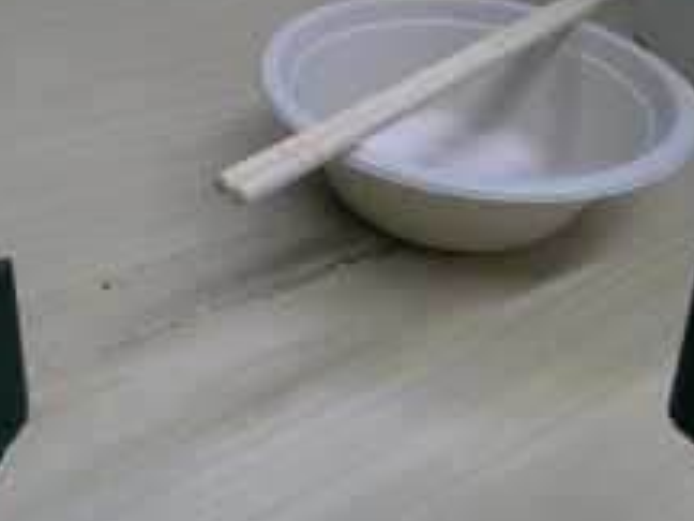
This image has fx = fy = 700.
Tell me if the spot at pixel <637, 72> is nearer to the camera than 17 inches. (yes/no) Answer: Yes
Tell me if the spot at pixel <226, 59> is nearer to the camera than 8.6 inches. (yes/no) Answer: No
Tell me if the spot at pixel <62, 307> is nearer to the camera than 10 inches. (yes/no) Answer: Yes
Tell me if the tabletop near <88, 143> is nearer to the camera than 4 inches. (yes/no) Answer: No
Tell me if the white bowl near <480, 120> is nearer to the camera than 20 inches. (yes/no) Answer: Yes
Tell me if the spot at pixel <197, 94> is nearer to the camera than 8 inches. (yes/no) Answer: No
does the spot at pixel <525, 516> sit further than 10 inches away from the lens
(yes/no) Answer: No
